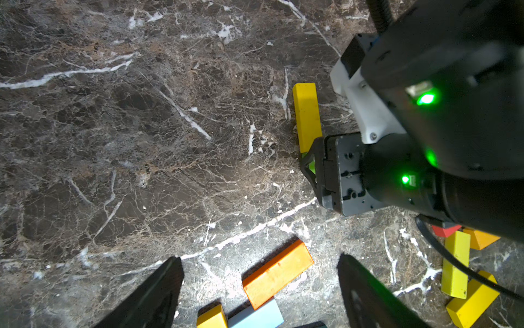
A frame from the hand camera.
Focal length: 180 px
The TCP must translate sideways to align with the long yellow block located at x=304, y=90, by 0.07 meters to the right.
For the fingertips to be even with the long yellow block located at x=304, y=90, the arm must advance 0.21 meters.
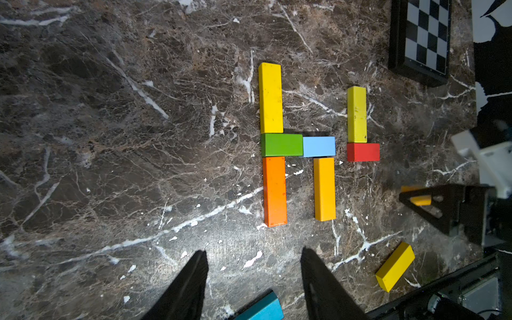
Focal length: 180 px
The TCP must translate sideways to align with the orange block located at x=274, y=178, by 0.03 meters to the right.
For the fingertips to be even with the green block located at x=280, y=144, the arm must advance 0.17 meters.
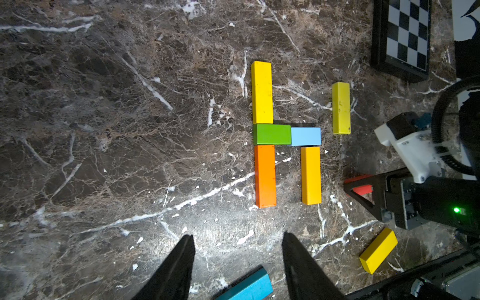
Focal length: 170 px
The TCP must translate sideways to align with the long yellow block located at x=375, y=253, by 0.27 meters to the right.
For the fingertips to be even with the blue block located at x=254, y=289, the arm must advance 0.07 meters.
